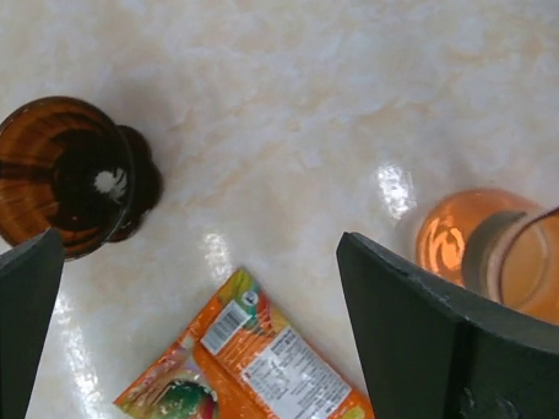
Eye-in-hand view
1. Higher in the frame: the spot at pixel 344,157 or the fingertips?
the spot at pixel 344,157
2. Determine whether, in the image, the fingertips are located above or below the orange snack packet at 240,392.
above
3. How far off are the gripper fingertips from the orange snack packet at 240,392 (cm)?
22.1
